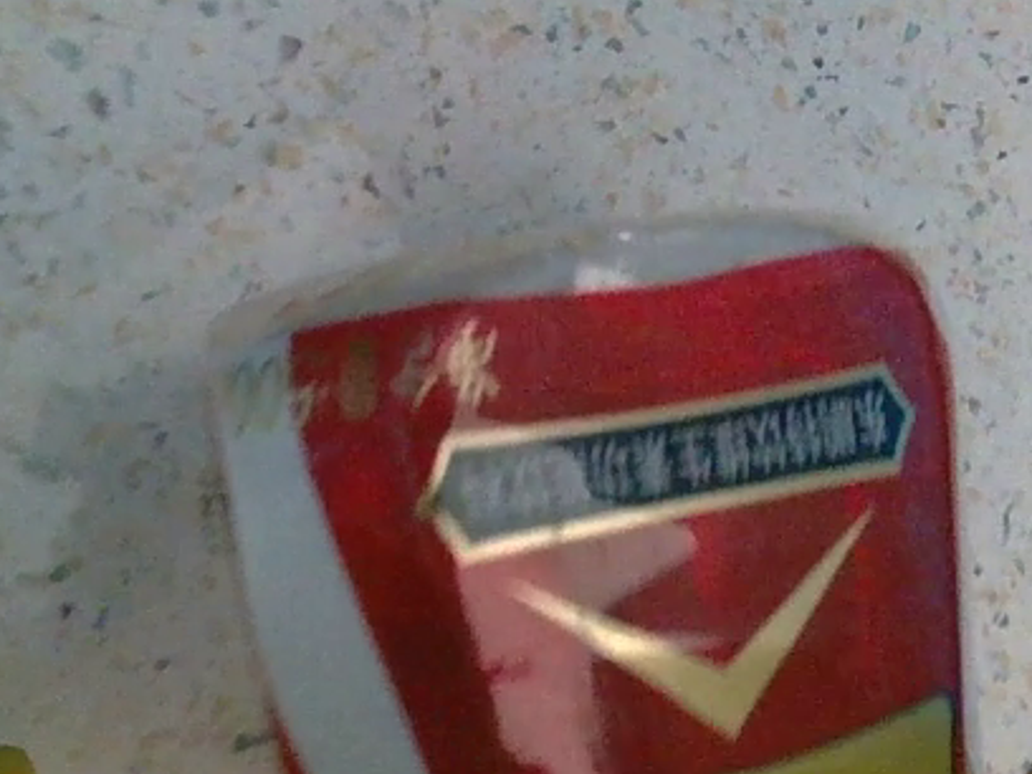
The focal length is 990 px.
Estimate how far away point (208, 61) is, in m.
0.12
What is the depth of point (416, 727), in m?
0.07
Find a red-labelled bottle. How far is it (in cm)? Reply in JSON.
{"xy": [613, 671], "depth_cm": 6.9}
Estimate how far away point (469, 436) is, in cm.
6.6
